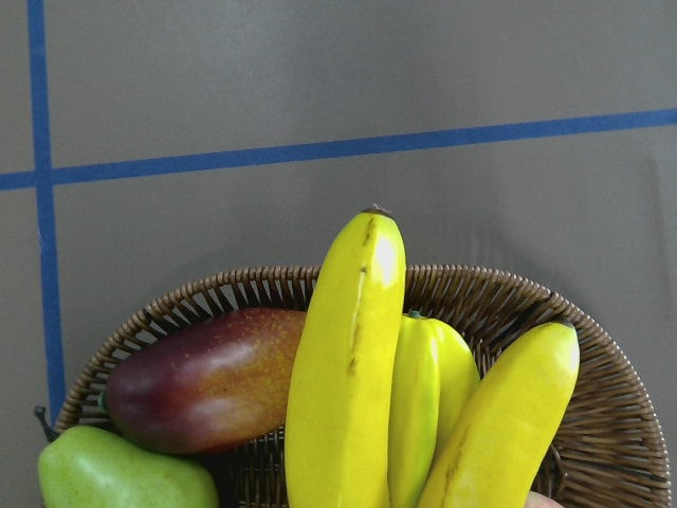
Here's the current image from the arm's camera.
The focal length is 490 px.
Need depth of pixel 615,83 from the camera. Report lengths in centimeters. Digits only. 30.1
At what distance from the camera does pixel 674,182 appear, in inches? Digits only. 11.8
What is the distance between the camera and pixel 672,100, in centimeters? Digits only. 30.1
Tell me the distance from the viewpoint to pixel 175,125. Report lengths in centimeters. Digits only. 29.2
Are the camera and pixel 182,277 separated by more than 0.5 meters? no
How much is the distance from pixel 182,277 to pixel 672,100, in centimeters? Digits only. 31.8
